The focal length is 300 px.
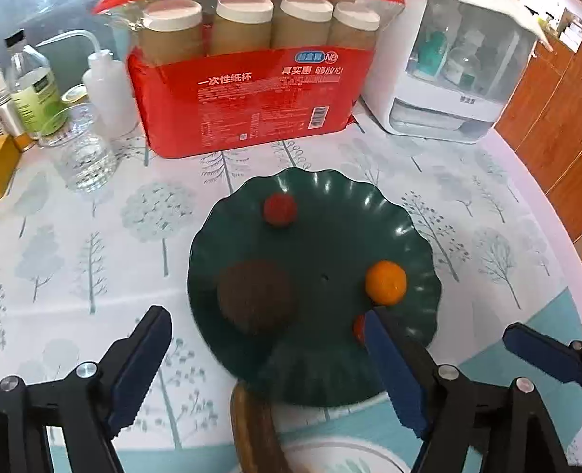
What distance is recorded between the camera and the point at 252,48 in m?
0.244

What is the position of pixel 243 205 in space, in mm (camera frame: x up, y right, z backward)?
(32, -48, -297)

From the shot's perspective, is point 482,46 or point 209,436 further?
point 482,46

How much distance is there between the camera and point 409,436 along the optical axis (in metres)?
0.213

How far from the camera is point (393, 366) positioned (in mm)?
88

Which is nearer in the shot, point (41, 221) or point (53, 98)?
point (41, 221)

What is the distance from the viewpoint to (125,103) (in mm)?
327

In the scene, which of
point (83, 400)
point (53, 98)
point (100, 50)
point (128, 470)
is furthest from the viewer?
point (53, 98)

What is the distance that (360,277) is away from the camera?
0.286m

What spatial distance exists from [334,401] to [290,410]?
0.129 ft

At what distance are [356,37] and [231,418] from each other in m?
0.383

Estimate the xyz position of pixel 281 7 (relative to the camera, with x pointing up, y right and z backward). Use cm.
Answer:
(22.5, -0.4, -22.9)

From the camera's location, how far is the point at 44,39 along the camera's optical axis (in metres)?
0.271

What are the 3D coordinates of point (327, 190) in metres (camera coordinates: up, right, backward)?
(0.050, 0.040, -0.325)

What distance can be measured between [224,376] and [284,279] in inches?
3.89

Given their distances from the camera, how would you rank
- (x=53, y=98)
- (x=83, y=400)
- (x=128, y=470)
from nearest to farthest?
(x=83, y=400) → (x=128, y=470) → (x=53, y=98)

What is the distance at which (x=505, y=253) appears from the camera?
0.341 metres

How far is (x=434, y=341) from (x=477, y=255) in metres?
0.140

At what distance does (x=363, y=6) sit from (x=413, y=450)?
1.515 ft

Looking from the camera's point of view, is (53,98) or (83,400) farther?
(53,98)

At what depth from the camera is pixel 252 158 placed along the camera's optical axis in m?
0.361

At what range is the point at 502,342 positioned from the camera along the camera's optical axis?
0.891 ft

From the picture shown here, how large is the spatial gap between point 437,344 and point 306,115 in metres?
0.306
